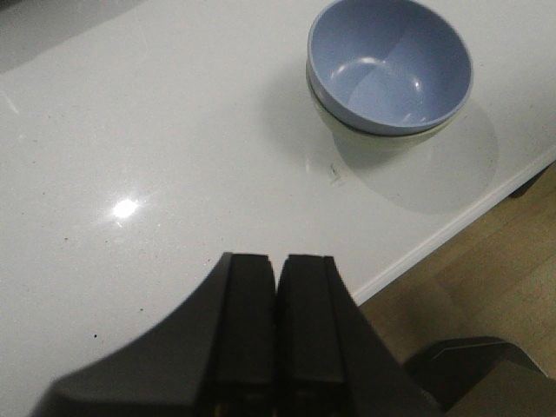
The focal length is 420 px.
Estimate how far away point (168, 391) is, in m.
0.060
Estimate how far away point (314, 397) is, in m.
0.070
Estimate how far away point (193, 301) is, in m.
0.089
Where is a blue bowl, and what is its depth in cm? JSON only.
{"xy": [391, 69], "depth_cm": 39.5}
